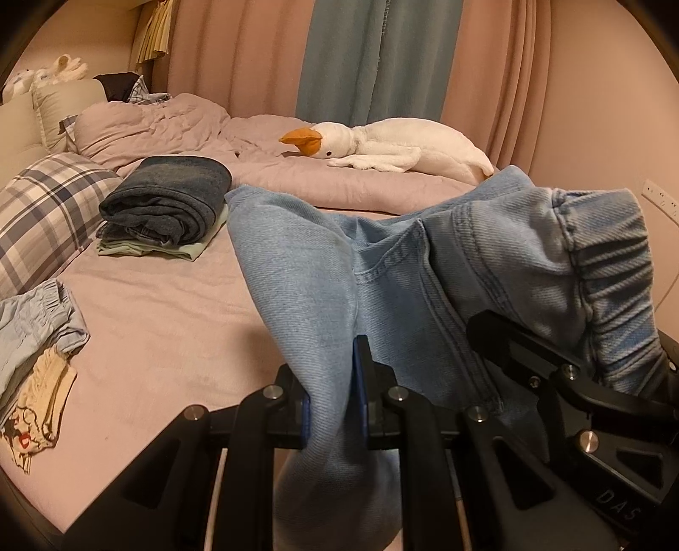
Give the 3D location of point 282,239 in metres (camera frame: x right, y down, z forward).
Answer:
(-0.028, -0.018, 0.124)

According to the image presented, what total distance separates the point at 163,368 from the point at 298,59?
1.34 meters

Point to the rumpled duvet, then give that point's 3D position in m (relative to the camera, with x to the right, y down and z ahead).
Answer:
(178,127), at (-0.565, -0.522, 0.674)

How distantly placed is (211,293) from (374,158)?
554mm

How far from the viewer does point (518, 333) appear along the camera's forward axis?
0.304 ft

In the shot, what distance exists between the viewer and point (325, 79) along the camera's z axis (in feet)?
3.23

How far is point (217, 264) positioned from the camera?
1.181ft

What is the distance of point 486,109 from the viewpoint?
1.08 meters

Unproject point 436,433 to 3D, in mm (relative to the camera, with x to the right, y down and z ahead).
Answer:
(28, 45, 61)

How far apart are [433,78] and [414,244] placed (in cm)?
141.6

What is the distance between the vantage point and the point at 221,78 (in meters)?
0.92

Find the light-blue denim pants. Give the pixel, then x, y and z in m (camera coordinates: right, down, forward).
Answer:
[322, 271], at (-0.009, -0.003, 0.128)

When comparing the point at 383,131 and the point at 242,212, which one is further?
the point at 383,131

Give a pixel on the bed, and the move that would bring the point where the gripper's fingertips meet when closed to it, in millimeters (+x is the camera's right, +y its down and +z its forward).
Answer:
[169,322], offset (-202, 20, 130)

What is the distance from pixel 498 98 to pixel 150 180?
163.8cm

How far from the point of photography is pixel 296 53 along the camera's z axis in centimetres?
89.7

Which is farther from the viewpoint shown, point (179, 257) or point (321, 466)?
point (179, 257)

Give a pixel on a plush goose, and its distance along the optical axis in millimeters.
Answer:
[394, 146], 694 millimeters

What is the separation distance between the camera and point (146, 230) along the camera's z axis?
1.042 feet

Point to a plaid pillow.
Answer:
(42, 212)

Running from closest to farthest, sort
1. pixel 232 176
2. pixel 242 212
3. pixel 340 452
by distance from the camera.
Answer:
1. pixel 340 452
2. pixel 242 212
3. pixel 232 176

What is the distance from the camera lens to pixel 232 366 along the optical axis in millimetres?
236
